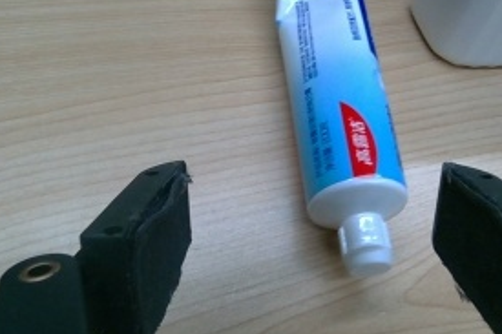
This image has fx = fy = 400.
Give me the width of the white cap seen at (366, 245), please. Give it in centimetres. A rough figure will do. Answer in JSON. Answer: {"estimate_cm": 2}
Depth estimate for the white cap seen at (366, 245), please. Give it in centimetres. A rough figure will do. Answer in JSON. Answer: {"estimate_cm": 13}
